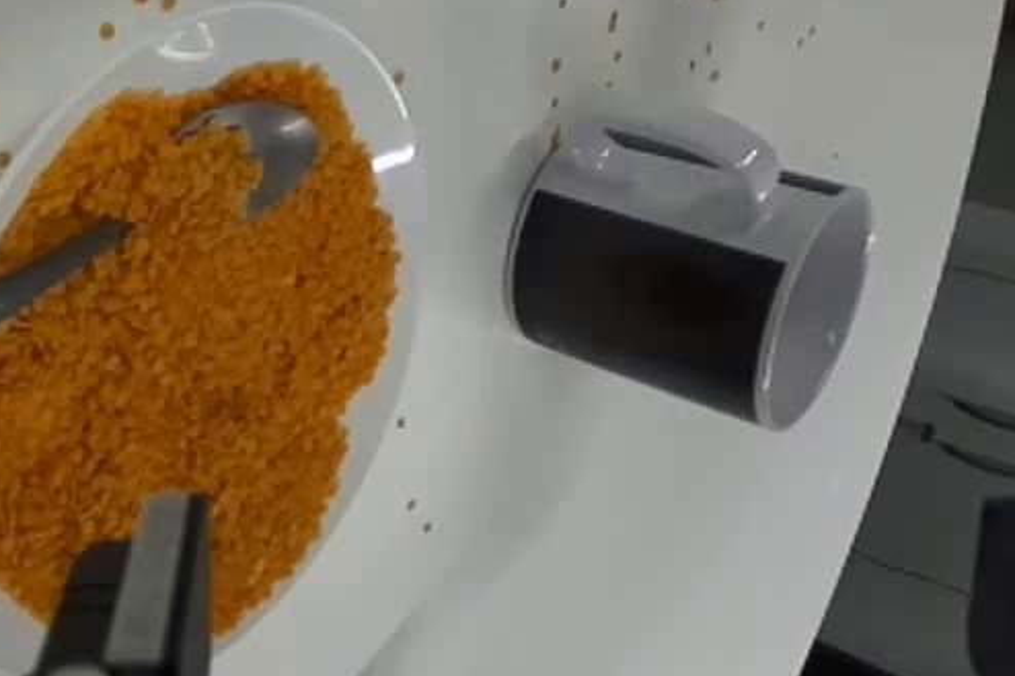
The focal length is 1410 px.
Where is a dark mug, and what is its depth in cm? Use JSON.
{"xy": [660, 268], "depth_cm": 46.8}
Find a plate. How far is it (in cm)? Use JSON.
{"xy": [183, 48], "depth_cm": 32.7}
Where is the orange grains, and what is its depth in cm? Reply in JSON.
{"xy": [167, 389], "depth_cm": 36.1}
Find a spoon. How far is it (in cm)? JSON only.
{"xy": [13, 301], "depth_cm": 30.0}
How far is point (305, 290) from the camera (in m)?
0.398
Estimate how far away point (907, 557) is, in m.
2.703
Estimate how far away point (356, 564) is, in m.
0.491
